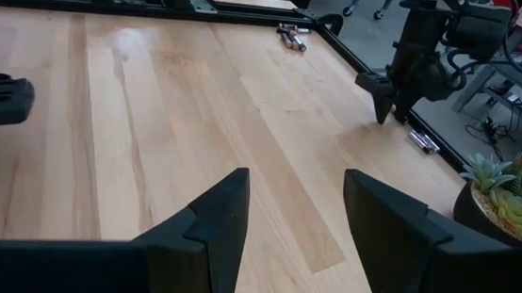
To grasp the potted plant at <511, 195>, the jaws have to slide right.
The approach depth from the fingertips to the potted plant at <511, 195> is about 23 cm.
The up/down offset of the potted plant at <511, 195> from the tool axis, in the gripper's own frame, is 16 cm down.
